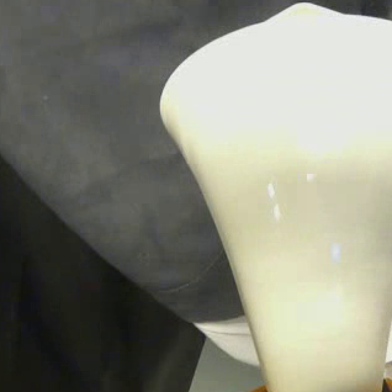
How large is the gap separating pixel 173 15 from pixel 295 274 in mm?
175

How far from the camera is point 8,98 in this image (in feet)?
0.814

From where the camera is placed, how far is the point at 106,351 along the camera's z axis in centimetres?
119.0

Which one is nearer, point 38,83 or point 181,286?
point 38,83

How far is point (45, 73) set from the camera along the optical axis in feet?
0.762

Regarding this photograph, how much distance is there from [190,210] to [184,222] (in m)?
0.013

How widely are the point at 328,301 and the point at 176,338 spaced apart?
1.510 metres

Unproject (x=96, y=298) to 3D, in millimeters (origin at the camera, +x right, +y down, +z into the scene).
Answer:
(-321, 344, 1186)

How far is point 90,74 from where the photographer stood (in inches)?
9.09

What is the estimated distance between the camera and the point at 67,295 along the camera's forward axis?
1072 mm

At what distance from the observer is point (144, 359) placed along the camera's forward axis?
4.485 feet

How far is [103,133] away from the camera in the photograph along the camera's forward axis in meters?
0.257

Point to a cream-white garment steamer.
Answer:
[317, 178]

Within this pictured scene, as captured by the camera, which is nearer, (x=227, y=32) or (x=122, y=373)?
(x=227, y=32)

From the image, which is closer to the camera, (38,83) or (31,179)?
(38,83)

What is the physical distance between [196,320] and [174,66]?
285mm

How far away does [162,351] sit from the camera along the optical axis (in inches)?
57.37

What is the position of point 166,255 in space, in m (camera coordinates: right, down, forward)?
(-0.025, 0.052, 0.315)
